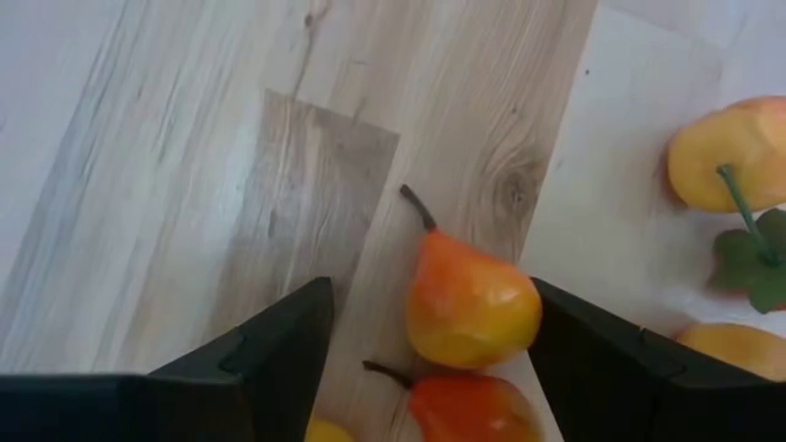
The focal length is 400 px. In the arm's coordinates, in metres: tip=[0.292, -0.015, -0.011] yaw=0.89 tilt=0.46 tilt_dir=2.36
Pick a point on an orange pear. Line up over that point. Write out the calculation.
Orange pear: at (470, 301)
Spot straight below the gripper: (432, 294)
Offset right in the picture ≈ 0.006 m
Offset up in the picture ≈ -0.001 m
Picture right, in the arm's axes = (cos(yaw), sin(yaw)) = (cos(0.89), sin(0.89)) = (0.629, 0.777)
Picture up, in the arm's axes = (-sin(yaw), cos(yaw)) = (-0.777, 0.629)
Move = offset right × picture right + offset up × picture up = 0.006 × (0.629, 0.777) + (-0.001) × (-0.777, 0.629) = (0.005, 0.004) m
New position = tip + move = (0.292, -0.015) + (0.005, 0.004) = (0.297, -0.011) m
Length of the move = √(0.005² + 0.004²) = 0.006 m
Lined up before moving (within 0.02 m)? 0.006 < 0.02, so yes
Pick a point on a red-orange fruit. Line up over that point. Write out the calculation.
Red-orange fruit: at (473, 411)
Spot straight below the gripper: (432, 294)
Offset right in the picture ≈ 0.007 m
Offset up in the picture ≈ -0.026 m
Picture right, in the arm's axes = (cos(yaw), sin(yaw)) = (cos(0.89), sin(0.89)) = (0.629, 0.777)
Picture up, in the arm's axes = (-sin(yaw), cos(yaw)) = (-0.777, 0.629)
Move = offset right × picture right + offset up × picture up = 0.007 × (0.629, 0.777) + (-0.026) × (-0.777, 0.629) = (0.025, -0.011) m
New position = tip + move = (0.292, -0.015) + (0.025, -0.011) = (0.317, -0.026) m
Length of the move = √(0.025² + (-0.011)²) = 0.027 m
Lined up before moving (within 0.02 m)? 0.027 ≥ 0.02, so no
